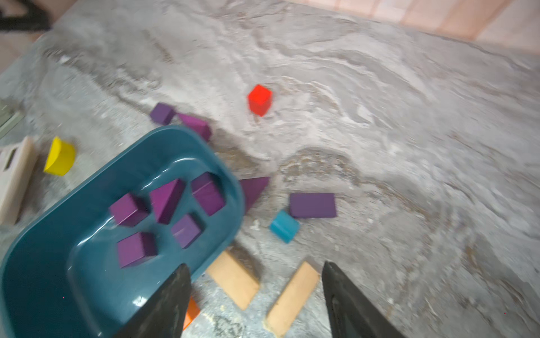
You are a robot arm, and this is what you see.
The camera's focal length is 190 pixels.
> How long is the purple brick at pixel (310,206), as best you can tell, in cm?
about 6.1 centimeters
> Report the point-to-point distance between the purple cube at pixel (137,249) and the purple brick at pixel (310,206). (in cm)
about 22.0 centimeters
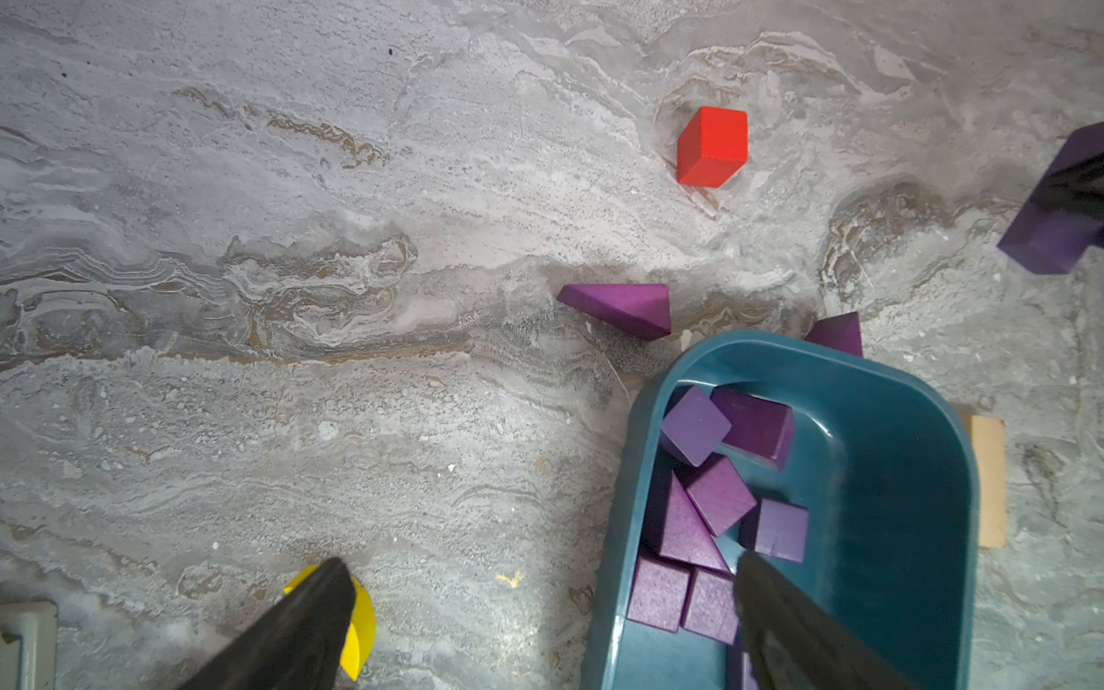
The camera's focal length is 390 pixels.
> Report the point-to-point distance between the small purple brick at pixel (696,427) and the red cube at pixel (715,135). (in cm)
about 15.5 centimeters
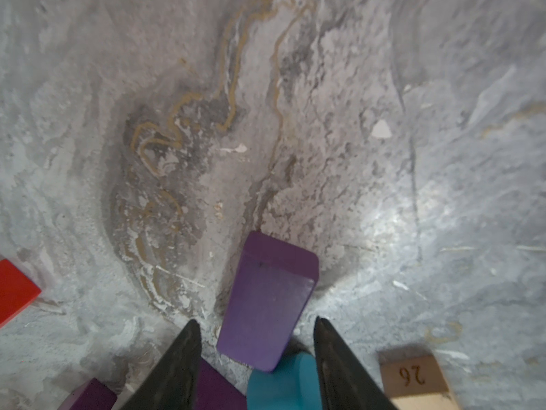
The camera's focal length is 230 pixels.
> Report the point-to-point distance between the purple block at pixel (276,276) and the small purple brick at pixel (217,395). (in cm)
about 10.3 centimeters
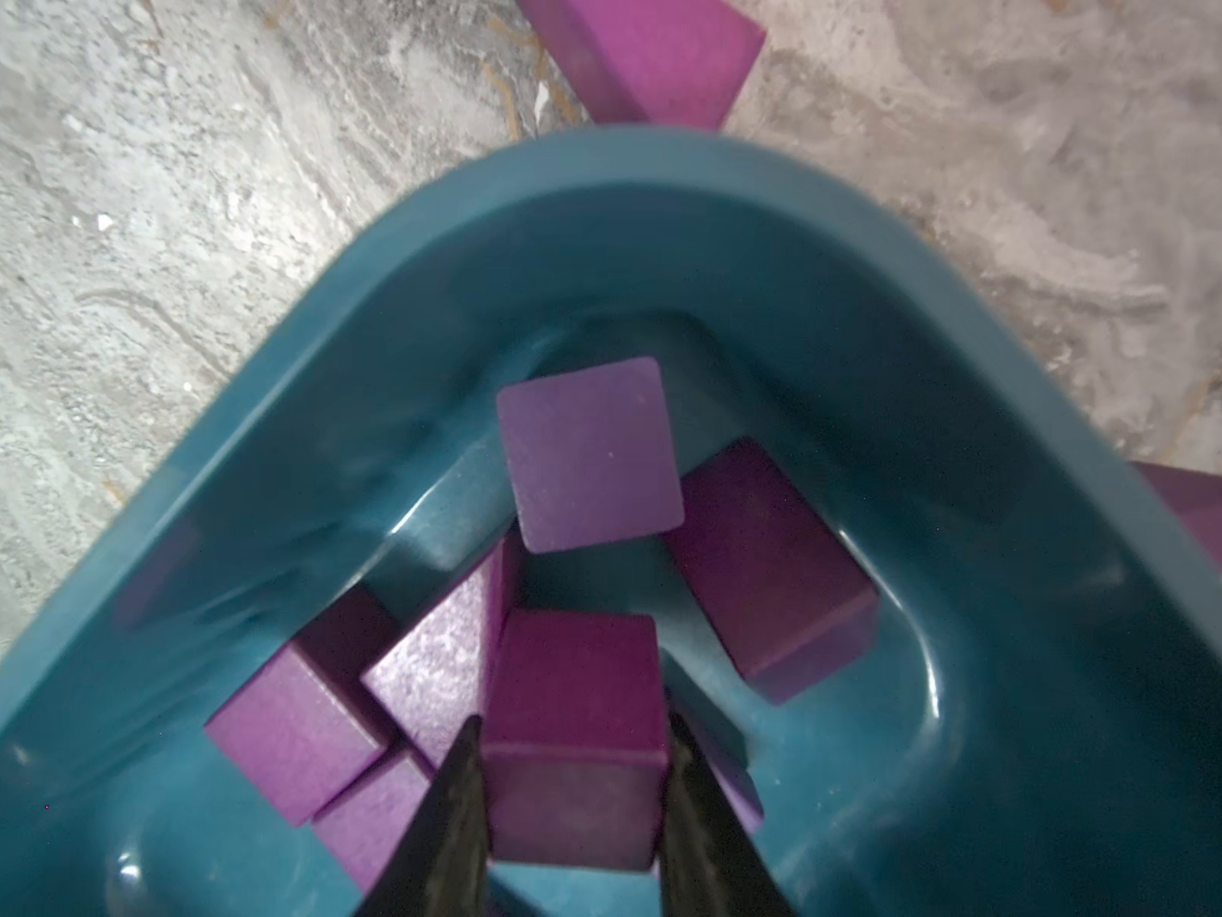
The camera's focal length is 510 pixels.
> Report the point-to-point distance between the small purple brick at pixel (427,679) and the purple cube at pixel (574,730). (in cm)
about 3.4 centimeters
